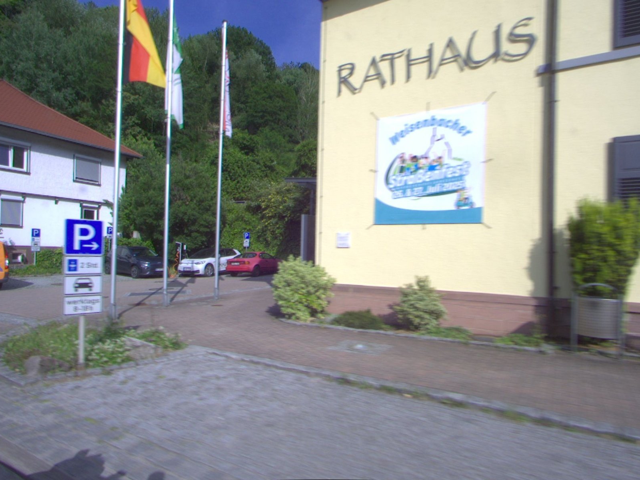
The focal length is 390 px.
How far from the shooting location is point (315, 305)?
25.1 ft

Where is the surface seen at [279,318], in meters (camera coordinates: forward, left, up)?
(8.31, 0.86, -1.59)

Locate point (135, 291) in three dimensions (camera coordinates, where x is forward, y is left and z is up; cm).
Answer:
(1429, 668, -178)

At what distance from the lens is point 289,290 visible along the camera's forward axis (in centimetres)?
773

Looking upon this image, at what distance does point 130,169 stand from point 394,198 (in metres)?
30.5

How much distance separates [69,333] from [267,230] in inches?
744

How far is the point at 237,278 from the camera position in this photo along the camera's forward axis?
20.3m

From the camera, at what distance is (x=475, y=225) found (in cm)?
675

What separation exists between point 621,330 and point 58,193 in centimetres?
2629

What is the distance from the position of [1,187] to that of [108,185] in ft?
18.9

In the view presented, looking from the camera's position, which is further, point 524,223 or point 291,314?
point 291,314

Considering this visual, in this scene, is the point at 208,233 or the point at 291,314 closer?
the point at 291,314

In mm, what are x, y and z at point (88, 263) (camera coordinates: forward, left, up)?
(4792, 2815, -268)

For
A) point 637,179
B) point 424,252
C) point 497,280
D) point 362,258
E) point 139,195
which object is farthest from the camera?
point 139,195

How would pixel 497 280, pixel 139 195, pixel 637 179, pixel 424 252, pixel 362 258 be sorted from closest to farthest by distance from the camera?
pixel 637 179 < pixel 497 280 < pixel 424 252 < pixel 362 258 < pixel 139 195

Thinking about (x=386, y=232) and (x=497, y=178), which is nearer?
(x=497, y=178)

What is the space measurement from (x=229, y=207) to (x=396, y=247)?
2175 centimetres

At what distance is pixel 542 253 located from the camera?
6198 millimetres

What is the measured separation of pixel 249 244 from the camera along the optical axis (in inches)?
1002

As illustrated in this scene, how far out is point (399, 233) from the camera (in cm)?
746

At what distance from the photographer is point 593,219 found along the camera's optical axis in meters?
5.28

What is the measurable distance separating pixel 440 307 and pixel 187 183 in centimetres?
2079

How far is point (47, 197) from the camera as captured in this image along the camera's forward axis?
22534 millimetres
